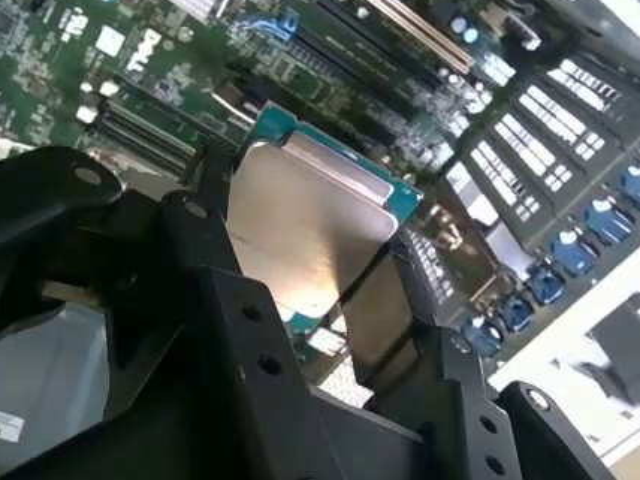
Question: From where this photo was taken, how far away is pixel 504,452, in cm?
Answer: Depth: 9 cm.

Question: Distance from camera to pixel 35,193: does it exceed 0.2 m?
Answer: No

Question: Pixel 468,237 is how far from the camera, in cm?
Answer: It's 33 cm away.

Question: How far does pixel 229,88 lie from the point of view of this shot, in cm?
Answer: That's 28 cm.

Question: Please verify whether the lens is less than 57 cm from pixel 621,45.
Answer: Yes

